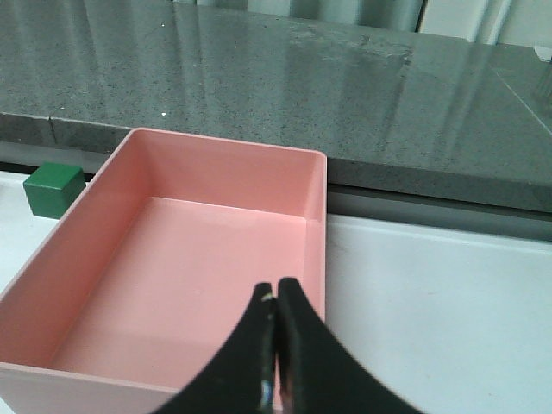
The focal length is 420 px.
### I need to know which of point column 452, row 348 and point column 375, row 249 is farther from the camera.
point column 375, row 249

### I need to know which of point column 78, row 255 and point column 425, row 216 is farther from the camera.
point column 425, row 216

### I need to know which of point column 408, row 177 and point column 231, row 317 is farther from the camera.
point column 408, row 177

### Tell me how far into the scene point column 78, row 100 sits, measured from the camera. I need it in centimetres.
around 57.2 centimeters

